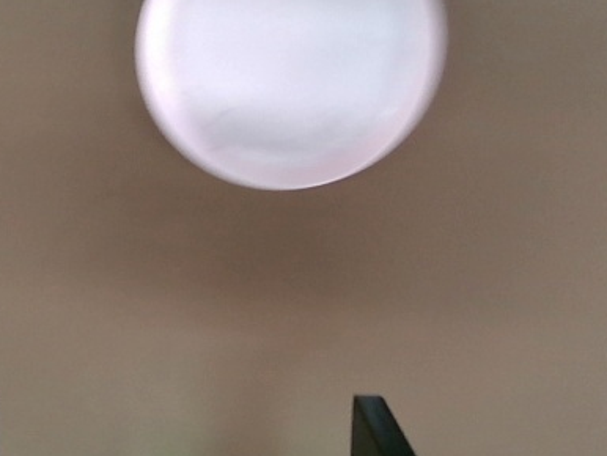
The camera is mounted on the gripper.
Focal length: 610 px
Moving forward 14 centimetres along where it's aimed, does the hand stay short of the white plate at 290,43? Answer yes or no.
Yes.

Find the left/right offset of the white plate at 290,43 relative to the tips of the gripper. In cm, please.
5.9 centimetres to the right.

